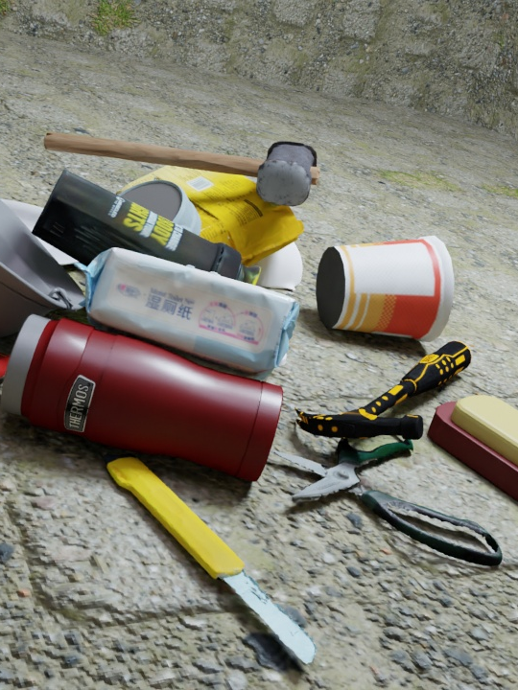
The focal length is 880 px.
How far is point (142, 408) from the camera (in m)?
0.64
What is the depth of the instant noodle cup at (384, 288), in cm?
101.3
